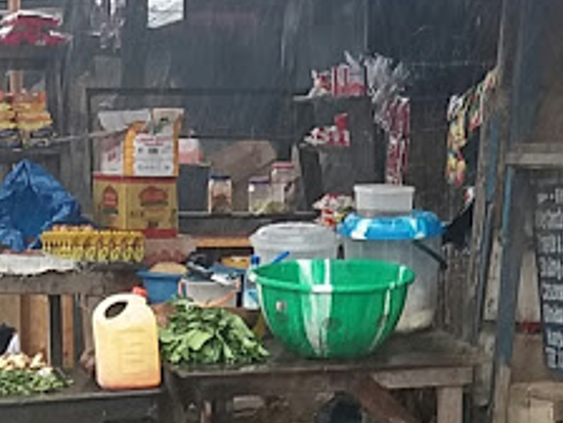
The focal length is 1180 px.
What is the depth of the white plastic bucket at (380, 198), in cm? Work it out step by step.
Edges: (353, 200), (413, 200)
Actual span ≈ 32.1 cm
Span in the image = 413 - 353 = 60 px
Depth = focal length × actual span / span in the image = 1180 × 32.1 / 60 = 631.3 cm
